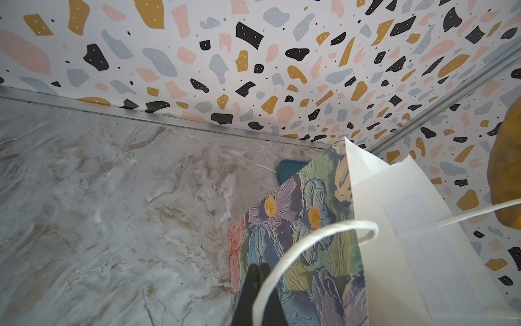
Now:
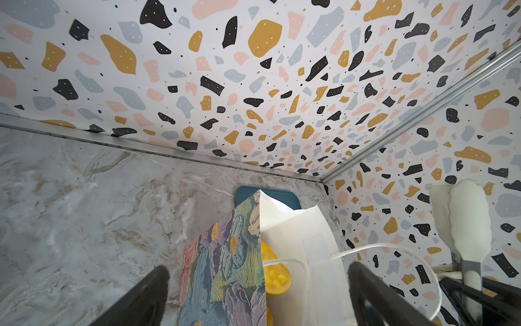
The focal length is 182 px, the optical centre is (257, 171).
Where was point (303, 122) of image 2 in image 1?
[355, 78]
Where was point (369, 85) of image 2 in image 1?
[452, 11]
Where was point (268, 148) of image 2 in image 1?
[310, 117]
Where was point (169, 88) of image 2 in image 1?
[201, 44]
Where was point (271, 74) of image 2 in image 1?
[322, 9]
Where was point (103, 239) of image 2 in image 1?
[148, 217]
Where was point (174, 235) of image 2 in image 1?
[218, 213]
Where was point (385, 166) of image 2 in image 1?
[459, 127]
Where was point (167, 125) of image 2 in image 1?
[200, 95]
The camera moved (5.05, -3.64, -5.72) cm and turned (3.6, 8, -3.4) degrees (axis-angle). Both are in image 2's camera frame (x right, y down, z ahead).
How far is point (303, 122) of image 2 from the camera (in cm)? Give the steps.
Same point in image 1: (355, 78)
Lens distortion: small, but non-square pixels can throw off triangulation
Depth ≈ 56.1 cm
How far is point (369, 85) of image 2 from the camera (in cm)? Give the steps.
Same point in image 1: (452, 11)
Lens distortion: small, but non-square pixels can throw off triangulation
Depth ≈ 49.7 cm
